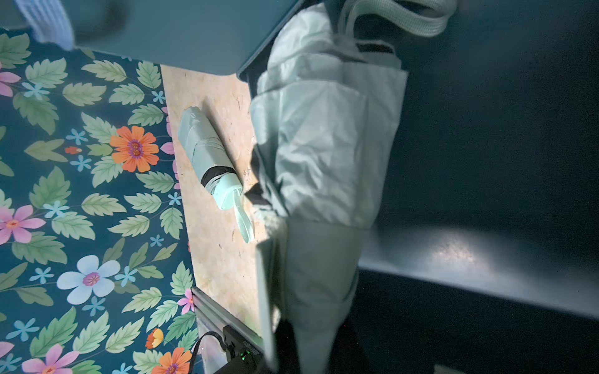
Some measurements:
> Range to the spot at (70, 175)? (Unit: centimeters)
43 cm
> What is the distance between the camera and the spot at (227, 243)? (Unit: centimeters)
36 cm
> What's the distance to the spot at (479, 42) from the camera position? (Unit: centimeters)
10 cm
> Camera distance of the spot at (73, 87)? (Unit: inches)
17 in
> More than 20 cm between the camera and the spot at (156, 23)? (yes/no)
no
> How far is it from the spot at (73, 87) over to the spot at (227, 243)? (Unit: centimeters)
46 cm
